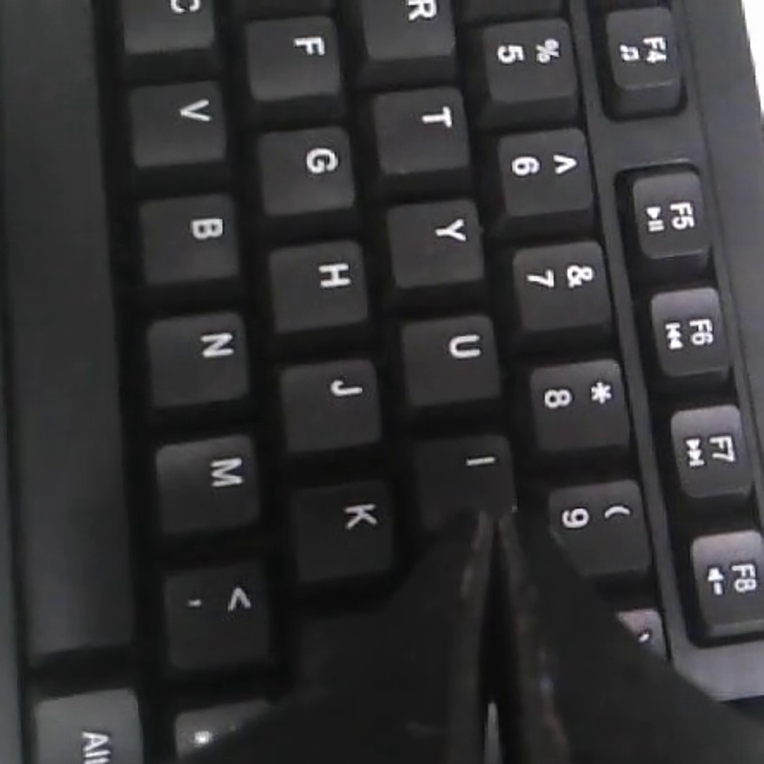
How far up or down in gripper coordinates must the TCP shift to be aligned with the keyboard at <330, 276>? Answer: 4.2 centimeters up
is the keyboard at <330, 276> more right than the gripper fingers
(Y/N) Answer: N
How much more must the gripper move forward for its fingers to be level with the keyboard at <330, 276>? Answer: 2.9 centimeters
